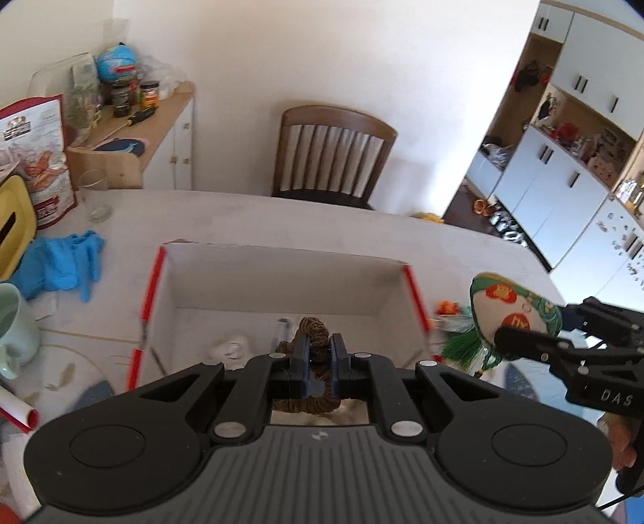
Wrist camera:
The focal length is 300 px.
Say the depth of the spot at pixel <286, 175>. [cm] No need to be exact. 115 centimeters
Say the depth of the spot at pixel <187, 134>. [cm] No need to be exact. 90 centimeters
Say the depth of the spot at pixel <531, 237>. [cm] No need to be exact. 210 centimeters
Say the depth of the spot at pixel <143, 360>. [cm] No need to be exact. 21 centimeters
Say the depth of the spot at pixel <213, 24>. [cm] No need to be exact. 72 centimeters
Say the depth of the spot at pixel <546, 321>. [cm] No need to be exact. 16 centimeters
